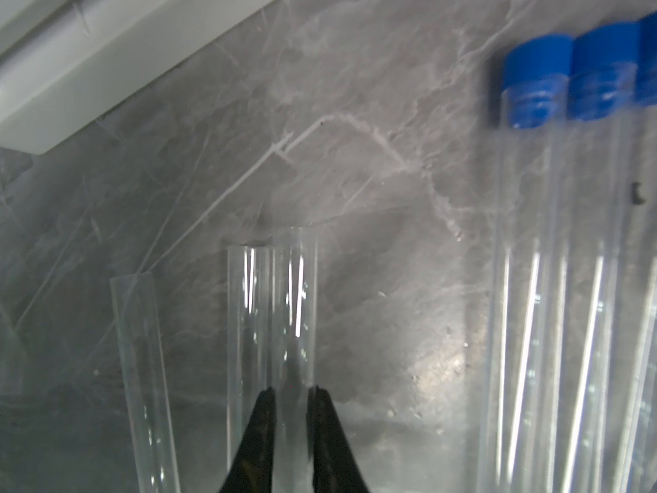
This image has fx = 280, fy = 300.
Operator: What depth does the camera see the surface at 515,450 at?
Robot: Estimated at 0.102 metres.
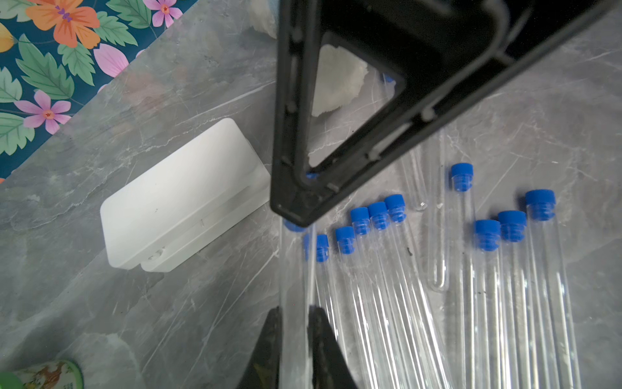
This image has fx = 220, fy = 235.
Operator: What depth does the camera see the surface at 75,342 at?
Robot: Estimated at 0.211 metres.
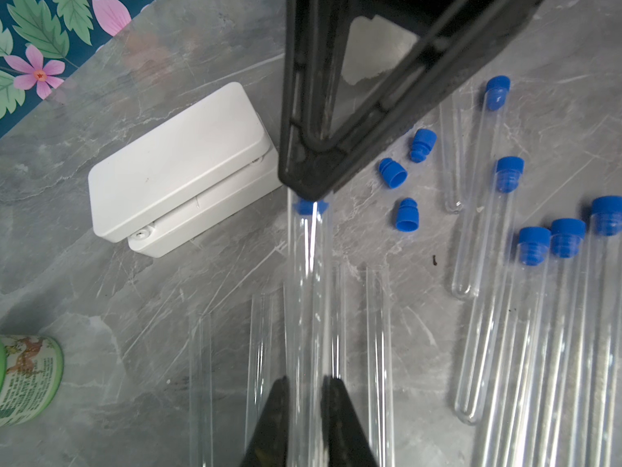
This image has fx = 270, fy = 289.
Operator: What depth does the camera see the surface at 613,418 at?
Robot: Estimated at 0.141 metres.
